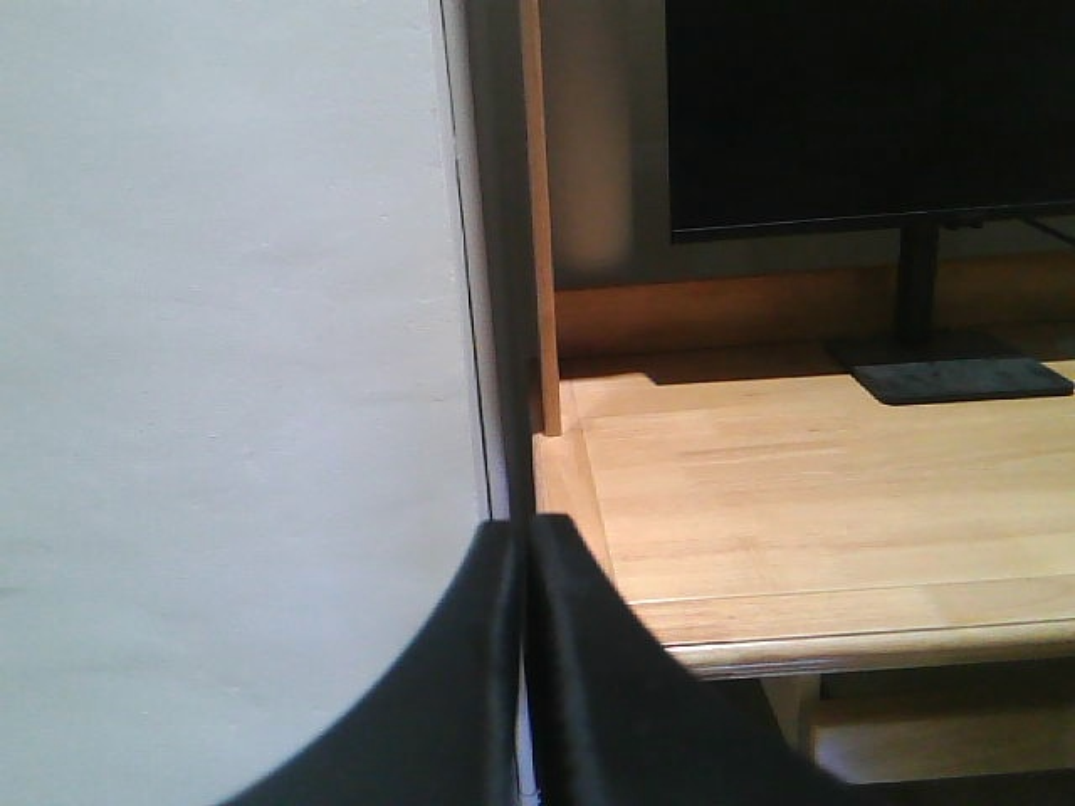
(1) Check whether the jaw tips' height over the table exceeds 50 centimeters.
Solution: no
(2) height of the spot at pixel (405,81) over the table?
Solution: 31.0 centimeters
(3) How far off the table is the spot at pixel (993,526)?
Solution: 0.0 centimeters
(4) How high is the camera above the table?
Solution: 31.2 centimeters
